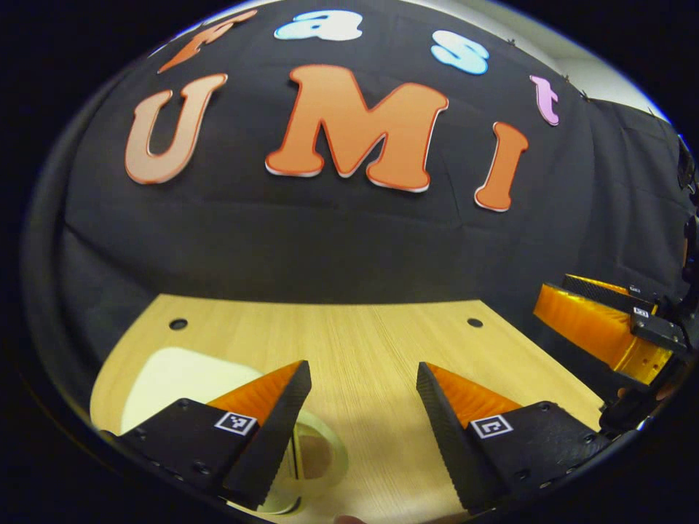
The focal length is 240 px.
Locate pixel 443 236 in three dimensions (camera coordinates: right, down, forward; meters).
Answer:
(0.253, -0.078, 0.589)

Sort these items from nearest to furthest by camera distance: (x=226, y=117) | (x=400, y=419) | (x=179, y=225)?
1. (x=400, y=419)
2. (x=226, y=117)
3. (x=179, y=225)

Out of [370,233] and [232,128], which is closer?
[232,128]

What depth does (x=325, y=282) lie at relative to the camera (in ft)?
2.028

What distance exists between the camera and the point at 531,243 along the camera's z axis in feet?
2.032

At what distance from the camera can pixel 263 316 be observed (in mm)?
588

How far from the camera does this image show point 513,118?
1.361 feet

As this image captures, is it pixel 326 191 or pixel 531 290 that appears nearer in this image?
pixel 326 191

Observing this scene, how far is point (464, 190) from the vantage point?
528 millimetres

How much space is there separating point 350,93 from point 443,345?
2.353 ft

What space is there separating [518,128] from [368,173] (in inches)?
19.68

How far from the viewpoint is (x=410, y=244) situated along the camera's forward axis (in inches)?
23.08

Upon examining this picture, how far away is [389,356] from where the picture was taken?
0.490 meters

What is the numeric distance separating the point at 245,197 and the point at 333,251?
0.256m

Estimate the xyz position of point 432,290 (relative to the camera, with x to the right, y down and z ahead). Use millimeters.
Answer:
(255, 100, 677)

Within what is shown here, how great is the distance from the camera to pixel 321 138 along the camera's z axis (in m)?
0.424

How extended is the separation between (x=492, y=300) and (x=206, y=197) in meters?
0.954
